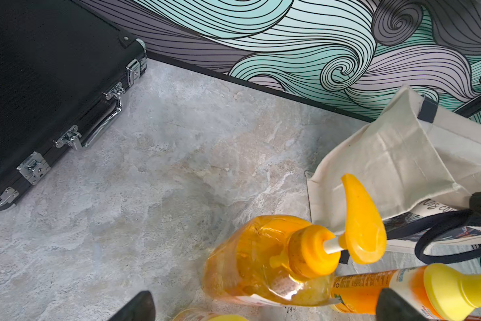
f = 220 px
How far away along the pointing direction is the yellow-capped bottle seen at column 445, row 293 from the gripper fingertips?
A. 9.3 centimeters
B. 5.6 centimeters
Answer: A.
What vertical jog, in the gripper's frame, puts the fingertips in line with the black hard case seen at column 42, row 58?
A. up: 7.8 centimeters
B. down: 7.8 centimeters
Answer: A.
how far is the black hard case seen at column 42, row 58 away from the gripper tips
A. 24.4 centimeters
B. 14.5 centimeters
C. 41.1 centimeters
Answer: C.
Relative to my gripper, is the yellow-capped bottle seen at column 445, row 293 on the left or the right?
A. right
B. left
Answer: A.
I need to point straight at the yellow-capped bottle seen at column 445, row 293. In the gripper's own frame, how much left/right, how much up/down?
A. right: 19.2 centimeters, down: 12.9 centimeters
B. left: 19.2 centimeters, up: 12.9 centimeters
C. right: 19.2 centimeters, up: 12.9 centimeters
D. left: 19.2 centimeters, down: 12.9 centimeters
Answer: A.
